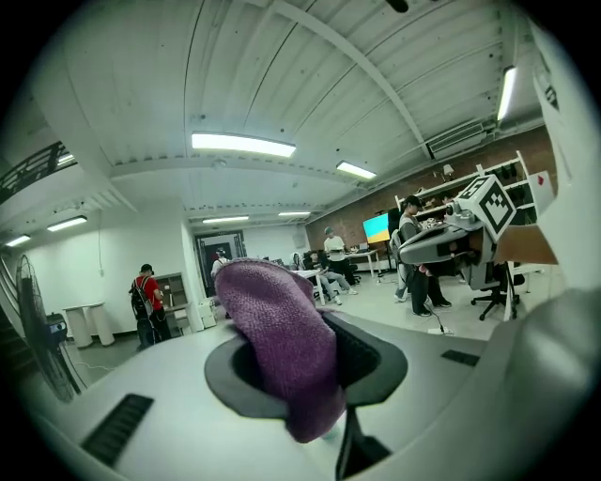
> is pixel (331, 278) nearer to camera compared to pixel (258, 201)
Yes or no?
yes
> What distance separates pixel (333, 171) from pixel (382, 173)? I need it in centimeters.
170 cm
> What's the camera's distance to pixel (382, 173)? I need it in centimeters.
365 cm
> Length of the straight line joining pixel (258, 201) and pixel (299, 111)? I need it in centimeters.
292 cm
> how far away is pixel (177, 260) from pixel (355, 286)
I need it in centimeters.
419 cm
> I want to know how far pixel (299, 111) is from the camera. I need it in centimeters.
142 cm
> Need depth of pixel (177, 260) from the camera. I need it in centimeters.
226 cm
